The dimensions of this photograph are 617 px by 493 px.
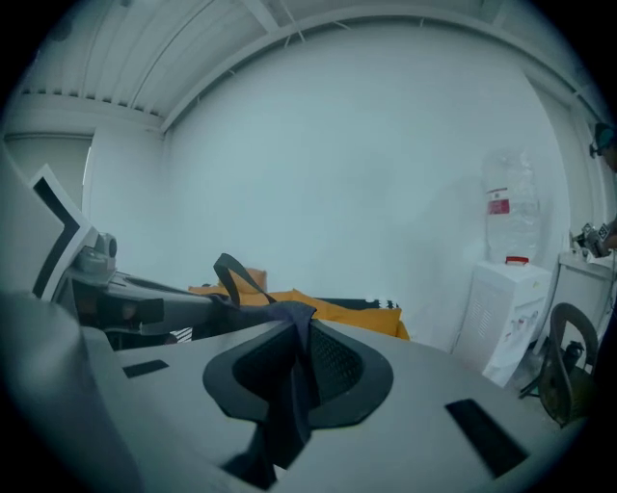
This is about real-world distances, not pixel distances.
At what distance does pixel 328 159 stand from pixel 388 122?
0.386 meters

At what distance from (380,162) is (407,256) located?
48.3 cm

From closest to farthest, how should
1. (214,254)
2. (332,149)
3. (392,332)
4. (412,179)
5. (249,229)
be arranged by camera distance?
(392,332) → (412,179) → (332,149) → (249,229) → (214,254)

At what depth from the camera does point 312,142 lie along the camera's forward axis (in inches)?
28.66

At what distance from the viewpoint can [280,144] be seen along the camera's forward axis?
2.643 feet

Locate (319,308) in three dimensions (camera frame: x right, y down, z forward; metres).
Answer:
(0.066, 0.281, 0.640)

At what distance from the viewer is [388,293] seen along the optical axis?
26.75 inches

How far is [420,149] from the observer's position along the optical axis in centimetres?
52.5

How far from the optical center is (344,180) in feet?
2.289

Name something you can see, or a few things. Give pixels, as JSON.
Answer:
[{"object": "white water dispenser", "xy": [506, 309]}]

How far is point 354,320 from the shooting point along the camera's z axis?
57.3cm

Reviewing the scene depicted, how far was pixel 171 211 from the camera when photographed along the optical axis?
4.792 ft

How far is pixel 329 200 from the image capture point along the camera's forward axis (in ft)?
2.443

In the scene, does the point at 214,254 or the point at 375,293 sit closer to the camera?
the point at 375,293

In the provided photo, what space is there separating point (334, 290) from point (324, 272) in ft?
0.371

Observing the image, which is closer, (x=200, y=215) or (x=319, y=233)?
(x=319, y=233)

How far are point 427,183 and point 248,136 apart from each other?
1.180m

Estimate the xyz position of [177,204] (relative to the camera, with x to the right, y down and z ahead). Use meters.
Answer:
(-1.502, -0.509, 1.369)
